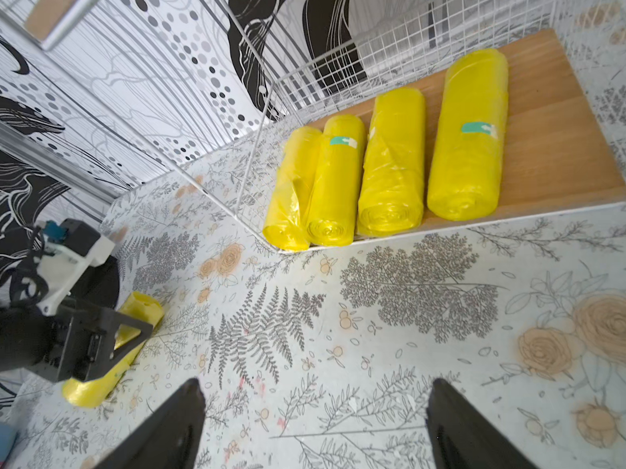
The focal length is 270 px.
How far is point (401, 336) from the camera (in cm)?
22.0
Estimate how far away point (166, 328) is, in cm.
37.0
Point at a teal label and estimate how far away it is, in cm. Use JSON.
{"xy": [475, 127], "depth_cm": 20.3}
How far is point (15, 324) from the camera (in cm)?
24.6
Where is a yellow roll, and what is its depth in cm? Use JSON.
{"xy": [467, 165], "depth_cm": 19.6}
